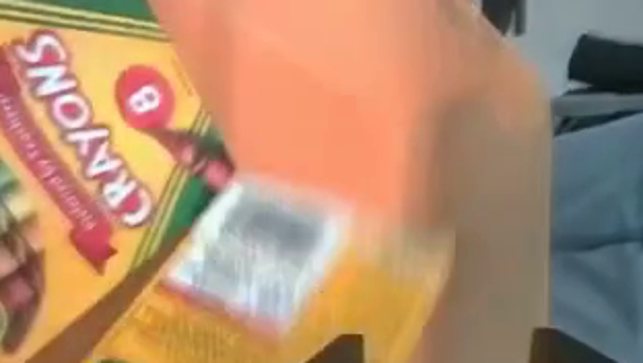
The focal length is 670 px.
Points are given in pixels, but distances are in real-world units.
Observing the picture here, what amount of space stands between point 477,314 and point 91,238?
5.67 inches

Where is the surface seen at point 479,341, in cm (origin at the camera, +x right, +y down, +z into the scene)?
(6.0, 6.1, 24.5)

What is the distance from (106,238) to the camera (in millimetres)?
175

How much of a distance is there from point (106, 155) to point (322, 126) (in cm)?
10.4

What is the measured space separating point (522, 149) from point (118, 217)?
0.155 metres

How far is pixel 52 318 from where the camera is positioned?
163 millimetres

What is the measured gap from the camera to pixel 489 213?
257 mm

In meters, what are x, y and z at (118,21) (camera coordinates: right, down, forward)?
(-0.053, -0.041, 0.186)

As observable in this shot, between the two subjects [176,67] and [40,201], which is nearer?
[40,201]

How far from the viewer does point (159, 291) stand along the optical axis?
0.182 m

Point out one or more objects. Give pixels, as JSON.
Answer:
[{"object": "bin wall", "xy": [450, 277]}]

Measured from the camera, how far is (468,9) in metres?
0.235

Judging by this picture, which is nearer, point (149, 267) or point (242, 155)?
point (149, 267)

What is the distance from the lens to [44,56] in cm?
16.9

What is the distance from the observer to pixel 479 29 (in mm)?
243

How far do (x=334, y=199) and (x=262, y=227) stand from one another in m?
0.065

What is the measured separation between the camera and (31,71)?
0.167 meters

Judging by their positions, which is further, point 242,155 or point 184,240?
point 242,155
